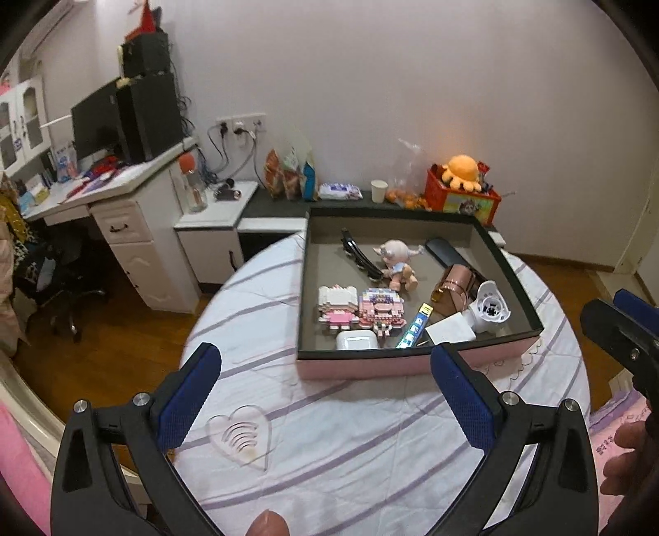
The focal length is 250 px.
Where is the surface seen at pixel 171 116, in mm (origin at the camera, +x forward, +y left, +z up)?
(821, 673, 684)

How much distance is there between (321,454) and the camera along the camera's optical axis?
184 mm

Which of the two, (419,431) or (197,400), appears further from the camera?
(419,431)

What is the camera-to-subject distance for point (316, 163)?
1126 mm

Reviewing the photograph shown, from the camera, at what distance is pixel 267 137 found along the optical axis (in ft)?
3.43

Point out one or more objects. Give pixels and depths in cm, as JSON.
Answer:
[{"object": "earbud case", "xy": [356, 340], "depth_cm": 24.9}]

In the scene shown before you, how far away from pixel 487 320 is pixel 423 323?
7.7 centimetres

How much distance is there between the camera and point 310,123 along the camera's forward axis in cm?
99.2

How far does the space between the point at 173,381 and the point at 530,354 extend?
1.228 feet

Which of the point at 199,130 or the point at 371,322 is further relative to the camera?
the point at 199,130

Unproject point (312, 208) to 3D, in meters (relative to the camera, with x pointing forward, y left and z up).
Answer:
(0.366, 0.016, 0.092)

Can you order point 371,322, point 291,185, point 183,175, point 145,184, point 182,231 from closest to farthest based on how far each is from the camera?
1. point 371,322
2. point 145,184
3. point 183,175
4. point 182,231
5. point 291,185

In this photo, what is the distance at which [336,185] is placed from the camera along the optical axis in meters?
1.16

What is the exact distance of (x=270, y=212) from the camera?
3.454ft

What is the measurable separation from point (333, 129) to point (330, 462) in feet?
3.77

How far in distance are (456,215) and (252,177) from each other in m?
1.07

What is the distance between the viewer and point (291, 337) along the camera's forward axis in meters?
0.28

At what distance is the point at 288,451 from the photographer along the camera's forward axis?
0.608 feet
